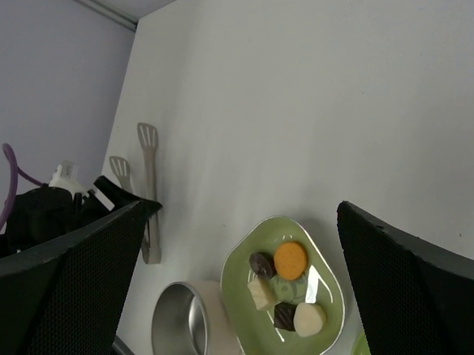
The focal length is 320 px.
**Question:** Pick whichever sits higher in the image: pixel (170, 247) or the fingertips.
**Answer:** the fingertips

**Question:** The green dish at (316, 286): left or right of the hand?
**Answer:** right

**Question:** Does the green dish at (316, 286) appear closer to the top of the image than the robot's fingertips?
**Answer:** no

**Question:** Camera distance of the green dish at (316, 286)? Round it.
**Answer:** 34 centimeters

